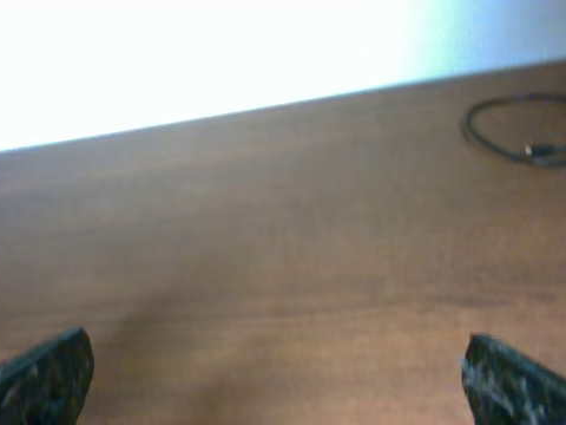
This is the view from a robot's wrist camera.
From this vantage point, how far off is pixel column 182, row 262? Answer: approx. 39.1 centimetres
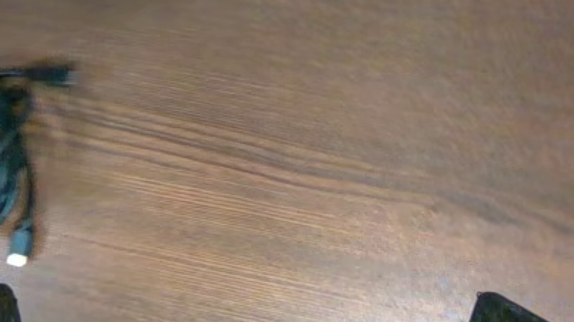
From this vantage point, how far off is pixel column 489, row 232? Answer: approx. 34.8 centimetres
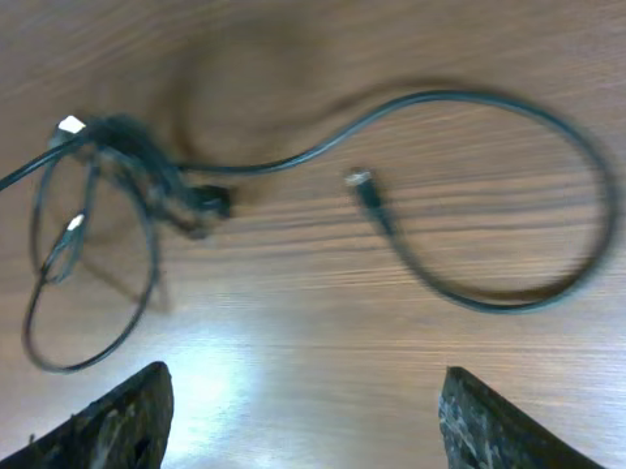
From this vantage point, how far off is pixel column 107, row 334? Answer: approx. 39.9 centimetres
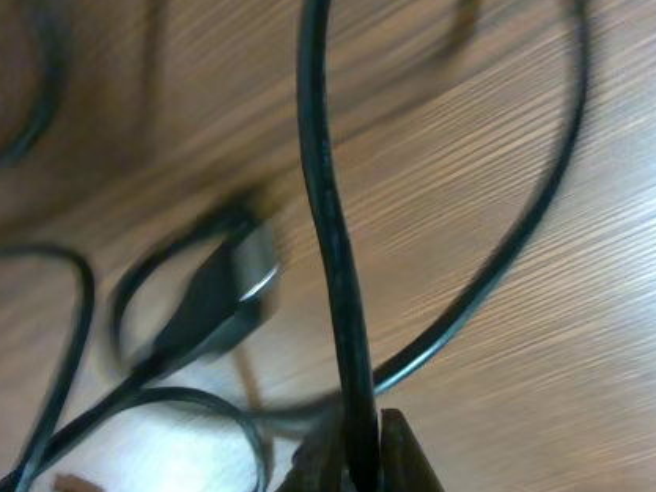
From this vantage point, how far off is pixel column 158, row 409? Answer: approx. 24.6 centimetres
